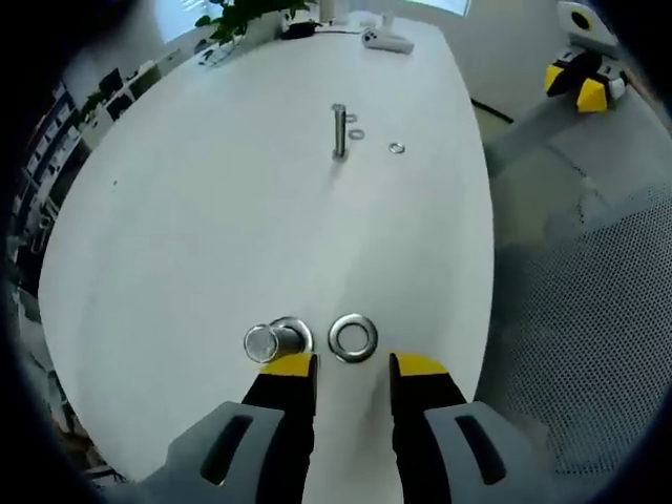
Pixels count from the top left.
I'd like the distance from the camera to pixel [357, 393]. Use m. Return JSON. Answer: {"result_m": 0.146}
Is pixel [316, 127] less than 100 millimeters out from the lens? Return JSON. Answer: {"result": false}
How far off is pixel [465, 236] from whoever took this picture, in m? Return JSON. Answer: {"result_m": 0.196}
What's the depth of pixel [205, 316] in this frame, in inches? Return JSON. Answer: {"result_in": 6.3}
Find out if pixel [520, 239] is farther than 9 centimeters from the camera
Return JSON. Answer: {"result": true}
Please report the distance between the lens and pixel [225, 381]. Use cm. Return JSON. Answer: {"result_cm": 14.2}
